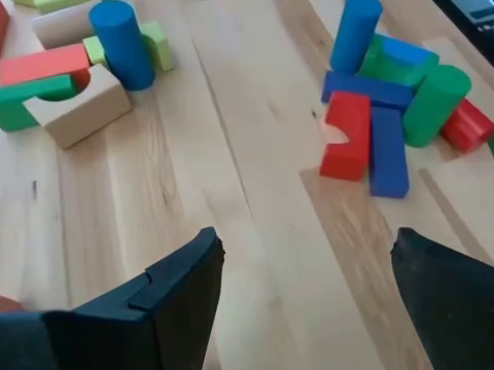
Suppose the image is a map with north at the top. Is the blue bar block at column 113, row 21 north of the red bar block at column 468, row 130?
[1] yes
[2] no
1
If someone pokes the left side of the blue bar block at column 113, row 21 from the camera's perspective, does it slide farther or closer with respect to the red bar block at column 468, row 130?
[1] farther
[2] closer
2
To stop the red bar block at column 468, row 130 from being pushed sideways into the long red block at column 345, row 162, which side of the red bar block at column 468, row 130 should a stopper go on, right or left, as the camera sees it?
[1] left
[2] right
1
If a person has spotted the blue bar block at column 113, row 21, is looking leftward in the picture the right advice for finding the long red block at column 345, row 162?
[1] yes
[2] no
2
